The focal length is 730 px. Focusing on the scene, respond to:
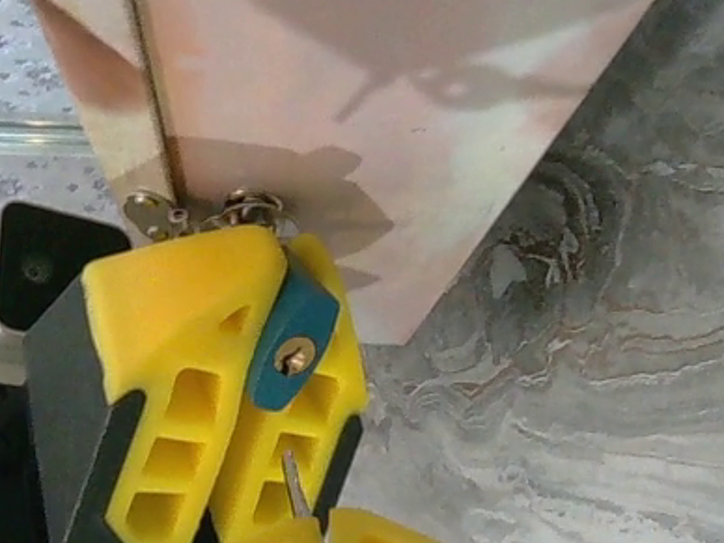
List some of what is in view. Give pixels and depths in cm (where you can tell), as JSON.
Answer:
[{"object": "key", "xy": [297, 487]}, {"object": "padlock", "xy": [288, 353], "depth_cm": 13.0}, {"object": "box", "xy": [370, 17], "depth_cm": 10.1}]

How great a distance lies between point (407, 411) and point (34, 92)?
67.2 cm

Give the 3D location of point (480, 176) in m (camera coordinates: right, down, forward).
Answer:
(0.024, -0.019, 0.149)

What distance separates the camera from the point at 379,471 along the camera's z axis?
365 millimetres

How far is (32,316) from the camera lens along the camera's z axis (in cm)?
18.9

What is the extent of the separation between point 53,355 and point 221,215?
0.145 feet

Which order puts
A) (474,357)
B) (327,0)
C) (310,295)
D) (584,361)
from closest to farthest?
(327,0)
(310,295)
(584,361)
(474,357)

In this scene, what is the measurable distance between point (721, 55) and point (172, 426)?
0.15m

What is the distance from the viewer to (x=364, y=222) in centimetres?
16.6

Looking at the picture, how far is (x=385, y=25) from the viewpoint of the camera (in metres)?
0.10

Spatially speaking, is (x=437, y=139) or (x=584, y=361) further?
(x=584, y=361)

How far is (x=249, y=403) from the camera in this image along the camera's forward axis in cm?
13.9

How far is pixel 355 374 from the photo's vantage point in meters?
0.15

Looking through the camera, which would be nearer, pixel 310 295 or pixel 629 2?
pixel 629 2

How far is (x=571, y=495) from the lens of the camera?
0.748ft

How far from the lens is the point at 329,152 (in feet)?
0.44

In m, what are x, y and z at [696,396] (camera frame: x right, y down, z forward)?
(0.082, 0.031, 0.183)

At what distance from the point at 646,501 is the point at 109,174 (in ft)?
0.53
